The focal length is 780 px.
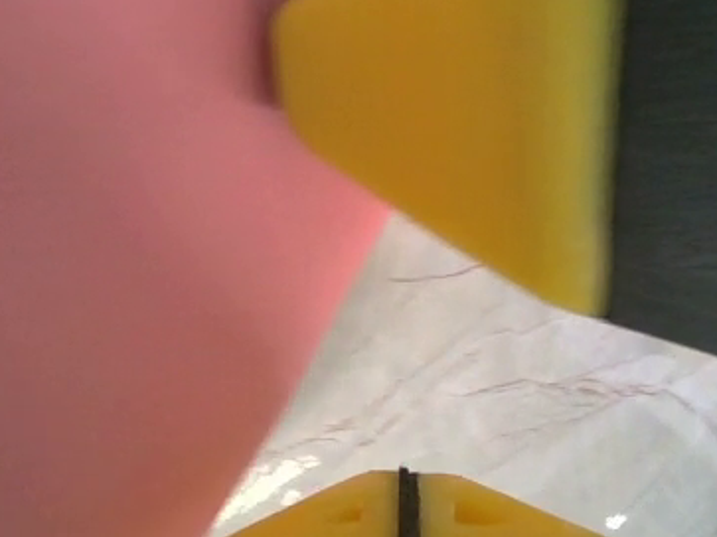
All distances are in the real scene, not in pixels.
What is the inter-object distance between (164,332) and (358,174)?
29 millimetres

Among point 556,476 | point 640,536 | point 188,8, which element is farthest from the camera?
point 640,536

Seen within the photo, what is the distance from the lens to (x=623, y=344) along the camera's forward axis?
0.167 metres

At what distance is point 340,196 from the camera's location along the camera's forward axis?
98 mm

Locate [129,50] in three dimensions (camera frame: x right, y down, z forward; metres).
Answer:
(-0.022, -0.021, 0.074)

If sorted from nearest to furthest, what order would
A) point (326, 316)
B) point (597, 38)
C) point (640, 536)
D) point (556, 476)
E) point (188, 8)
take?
point (597, 38)
point (188, 8)
point (326, 316)
point (556, 476)
point (640, 536)

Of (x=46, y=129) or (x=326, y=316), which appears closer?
(x=46, y=129)

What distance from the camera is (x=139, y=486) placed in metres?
0.093

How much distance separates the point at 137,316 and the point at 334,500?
0.029 m

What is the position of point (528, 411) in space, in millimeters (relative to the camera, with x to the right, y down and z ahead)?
(33, 27, 149)

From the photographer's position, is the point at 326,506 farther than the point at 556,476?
No

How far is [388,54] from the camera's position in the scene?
6.8 centimetres

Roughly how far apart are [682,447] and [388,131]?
180mm

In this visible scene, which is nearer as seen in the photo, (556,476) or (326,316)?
(326,316)

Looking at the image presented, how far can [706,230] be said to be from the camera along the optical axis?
2.38 inches

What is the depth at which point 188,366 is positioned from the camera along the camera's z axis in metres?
0.092

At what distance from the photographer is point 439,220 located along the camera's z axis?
0.071 meters

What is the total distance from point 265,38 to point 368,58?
18mm

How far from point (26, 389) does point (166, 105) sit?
0.032 m

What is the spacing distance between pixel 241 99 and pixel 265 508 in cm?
5.7

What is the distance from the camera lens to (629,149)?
0.058 metres

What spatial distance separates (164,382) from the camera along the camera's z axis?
9.0 centimetres

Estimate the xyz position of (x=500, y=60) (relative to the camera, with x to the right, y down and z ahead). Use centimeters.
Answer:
(1.1, -1.6, 5.9)
